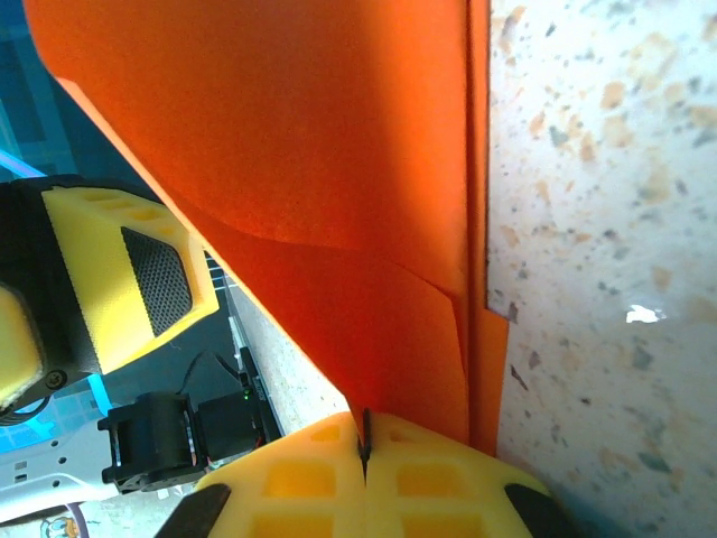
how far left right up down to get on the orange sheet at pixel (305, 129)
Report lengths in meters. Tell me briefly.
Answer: The offset is 0.010 m left and 0.062 m up.
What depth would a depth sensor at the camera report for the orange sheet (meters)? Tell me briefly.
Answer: 0.069 m or so.
